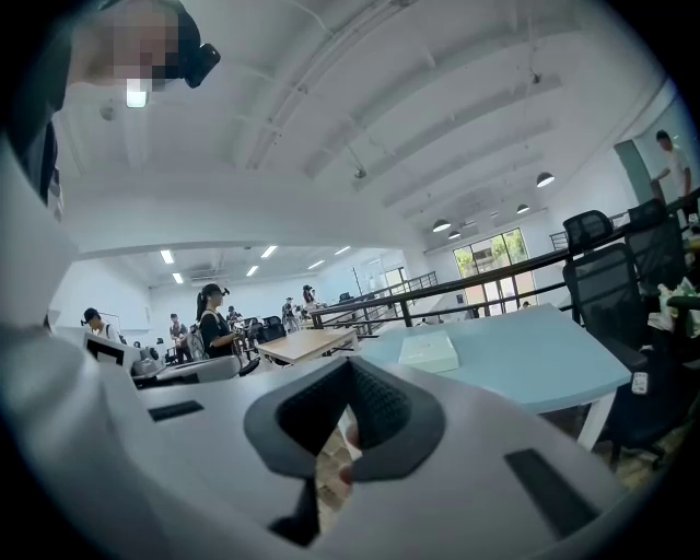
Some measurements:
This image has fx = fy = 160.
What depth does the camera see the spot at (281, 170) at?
Somewhere near 105.1in.
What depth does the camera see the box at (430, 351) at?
Somewhere near 25.8in.
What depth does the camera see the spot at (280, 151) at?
Somewhere near 89.5in.
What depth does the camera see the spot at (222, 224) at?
Somewhere near 71.7in.
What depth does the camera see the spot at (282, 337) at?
Somewhere near 92.7in.
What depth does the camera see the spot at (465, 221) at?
Somewhere near 227.6in.
